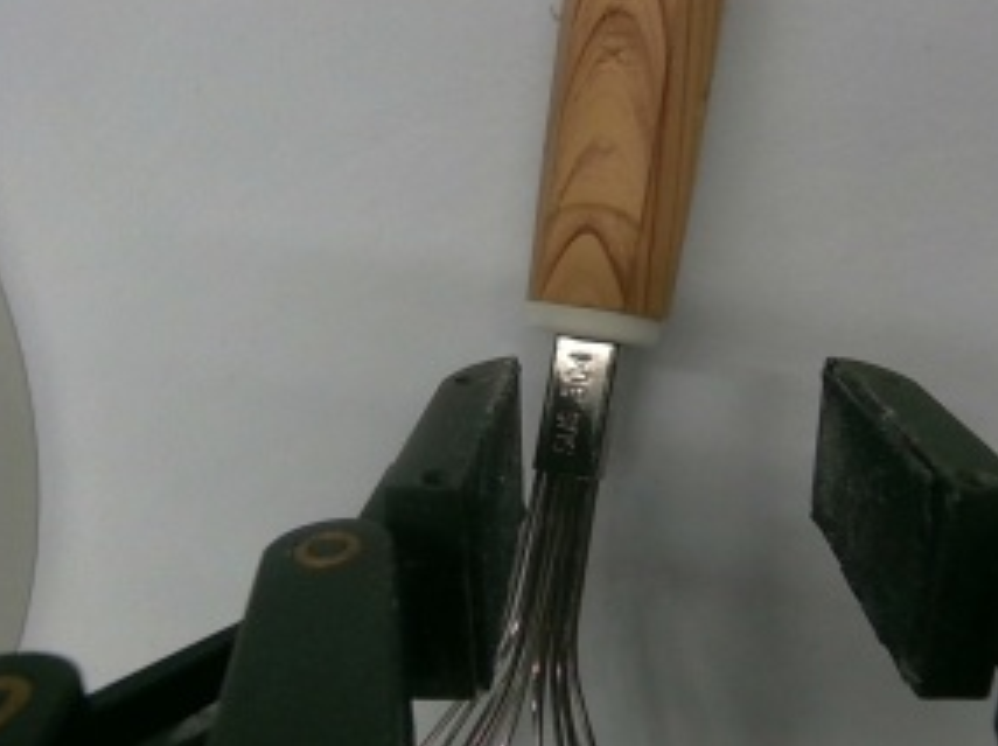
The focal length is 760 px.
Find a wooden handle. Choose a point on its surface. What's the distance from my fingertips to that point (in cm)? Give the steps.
Where the fingertips would meet: at (671, 425), depth ~ 11.2 cm
Wooden handle: at (642, 8), depth ~ 10.0 cm
Forward = object depth - fingertip depth = 10.0 - 11.2 = -1.2 cm
Right of the fingertips ~ -0.5 cm
Down from the fingertips ~ -5.6 cm
Straight-line distance = sqrt(forward**2 + right**2 + down**2) = sqrt((-1.2)**2 + (-0.5)**2 + (-5.6)**2) = 5.7 cm
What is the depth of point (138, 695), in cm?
6.1
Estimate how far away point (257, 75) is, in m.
0.130
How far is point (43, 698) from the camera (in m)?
0.053
